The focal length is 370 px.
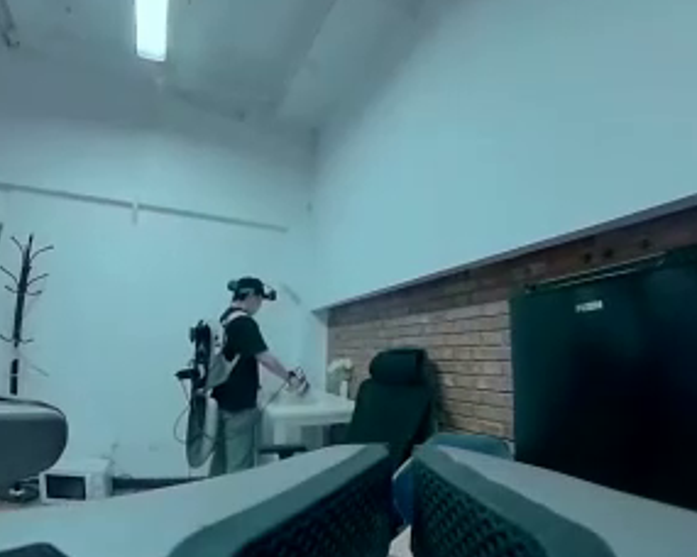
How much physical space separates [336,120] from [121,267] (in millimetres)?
2104

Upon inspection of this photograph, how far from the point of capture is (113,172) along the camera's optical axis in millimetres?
2731

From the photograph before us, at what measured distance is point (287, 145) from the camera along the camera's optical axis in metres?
3.39

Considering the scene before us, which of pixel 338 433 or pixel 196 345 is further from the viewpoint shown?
pixel 338 433

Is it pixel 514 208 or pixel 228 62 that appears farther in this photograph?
pixel 228 62

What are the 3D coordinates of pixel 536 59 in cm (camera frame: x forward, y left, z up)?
(110.5, -66.7, 80.2)

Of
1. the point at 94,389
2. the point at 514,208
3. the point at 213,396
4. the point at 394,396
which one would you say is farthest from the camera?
the point at 94,389

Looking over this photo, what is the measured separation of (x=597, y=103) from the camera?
2.910 feet

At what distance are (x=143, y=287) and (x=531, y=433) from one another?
111.98 inches

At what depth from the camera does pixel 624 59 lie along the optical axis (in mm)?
793

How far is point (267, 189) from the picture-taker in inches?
128.15

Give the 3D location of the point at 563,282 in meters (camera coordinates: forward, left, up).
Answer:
(0.619, -0.401, -0.009)

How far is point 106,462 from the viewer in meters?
2.24

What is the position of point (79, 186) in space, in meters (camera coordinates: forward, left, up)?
(2.603, 2.146, 0.699)

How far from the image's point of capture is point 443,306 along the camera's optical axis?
1.71m

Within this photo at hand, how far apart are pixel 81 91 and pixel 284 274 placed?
7.896ft

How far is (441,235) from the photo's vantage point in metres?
1.57

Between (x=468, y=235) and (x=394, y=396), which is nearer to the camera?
(x=468, y=235)

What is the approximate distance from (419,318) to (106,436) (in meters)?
2.38

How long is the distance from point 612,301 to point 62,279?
323.9 centimetres

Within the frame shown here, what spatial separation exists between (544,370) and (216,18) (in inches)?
114.66

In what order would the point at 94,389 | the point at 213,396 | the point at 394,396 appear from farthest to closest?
the point at 94,389, the point at 213,396, the point at 394,396

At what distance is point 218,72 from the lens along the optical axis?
9.243ft
